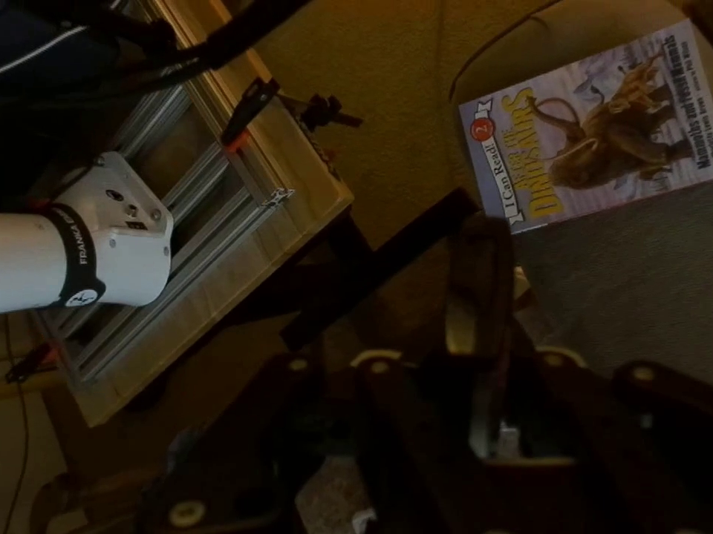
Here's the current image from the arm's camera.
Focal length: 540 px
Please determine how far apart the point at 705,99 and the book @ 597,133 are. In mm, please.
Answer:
95
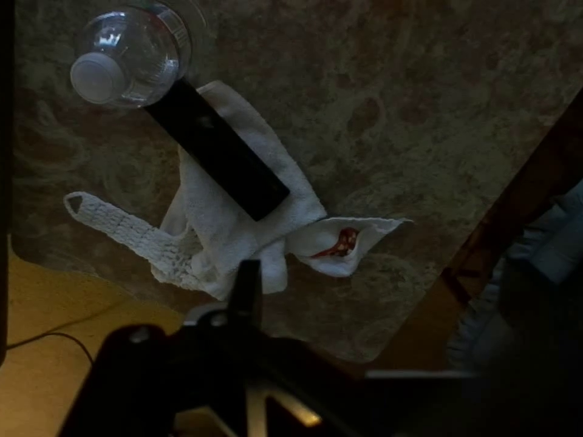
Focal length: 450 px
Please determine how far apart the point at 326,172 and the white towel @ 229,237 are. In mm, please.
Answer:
128
